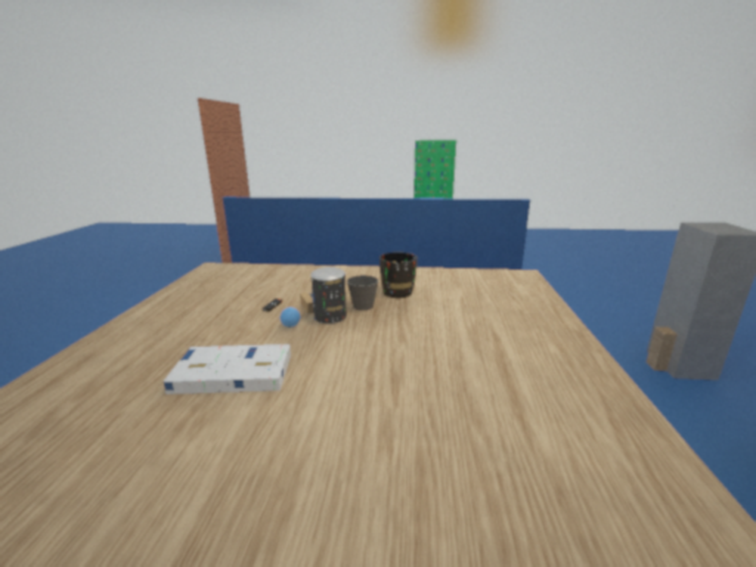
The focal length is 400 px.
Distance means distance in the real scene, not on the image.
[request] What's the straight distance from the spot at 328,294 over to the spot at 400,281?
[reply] 213 mm
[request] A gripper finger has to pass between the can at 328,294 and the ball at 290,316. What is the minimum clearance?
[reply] 32 mm
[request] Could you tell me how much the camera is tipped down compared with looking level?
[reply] 21°
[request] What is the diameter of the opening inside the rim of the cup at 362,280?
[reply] 71 mm
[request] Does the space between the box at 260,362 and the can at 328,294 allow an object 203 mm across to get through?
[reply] No
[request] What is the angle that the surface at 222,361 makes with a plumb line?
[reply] 90°
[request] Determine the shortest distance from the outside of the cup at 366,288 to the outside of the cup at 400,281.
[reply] 36 mm
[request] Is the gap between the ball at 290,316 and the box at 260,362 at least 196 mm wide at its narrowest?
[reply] No
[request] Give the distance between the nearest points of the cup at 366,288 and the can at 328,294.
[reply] 20 mm
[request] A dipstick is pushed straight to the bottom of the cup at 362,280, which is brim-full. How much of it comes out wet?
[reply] 62 mm
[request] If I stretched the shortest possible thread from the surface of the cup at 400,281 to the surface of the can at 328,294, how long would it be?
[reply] 132 mm
